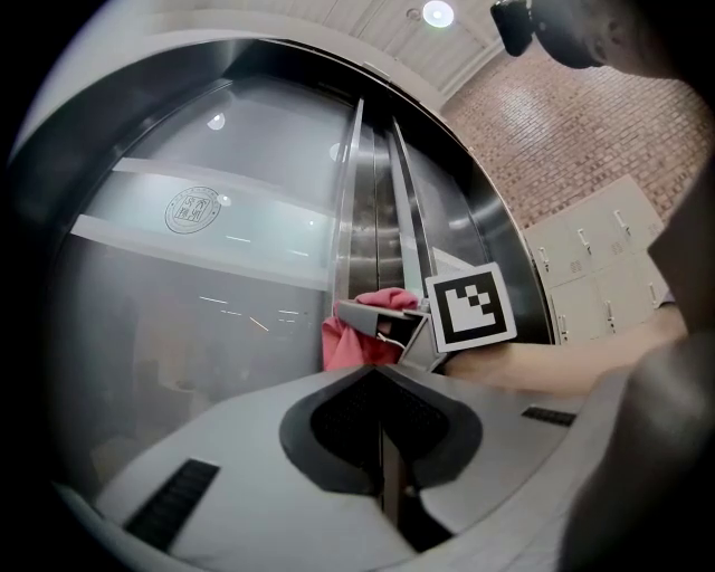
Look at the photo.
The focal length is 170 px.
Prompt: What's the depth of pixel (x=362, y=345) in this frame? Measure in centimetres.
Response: I'd say 19.3 centimetres.

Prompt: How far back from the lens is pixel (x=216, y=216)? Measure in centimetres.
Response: Approximately 26.4 centimetres.

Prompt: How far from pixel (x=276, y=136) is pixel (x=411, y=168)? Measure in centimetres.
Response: Roughly 48.8 centimetres.

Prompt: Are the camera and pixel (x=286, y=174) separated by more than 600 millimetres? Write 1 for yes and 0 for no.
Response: 0

